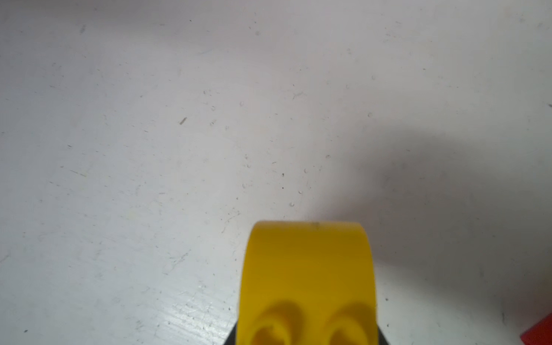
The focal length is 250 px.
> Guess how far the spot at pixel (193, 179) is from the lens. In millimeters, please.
230 mm
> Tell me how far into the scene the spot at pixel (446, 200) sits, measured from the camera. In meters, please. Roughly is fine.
0.18 m
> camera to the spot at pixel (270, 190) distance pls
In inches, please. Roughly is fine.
8 in
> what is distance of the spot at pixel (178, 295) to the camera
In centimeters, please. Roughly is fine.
21 cm
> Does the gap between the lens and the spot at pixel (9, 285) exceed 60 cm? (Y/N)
N
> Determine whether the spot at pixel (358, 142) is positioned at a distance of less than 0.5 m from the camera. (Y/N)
Y
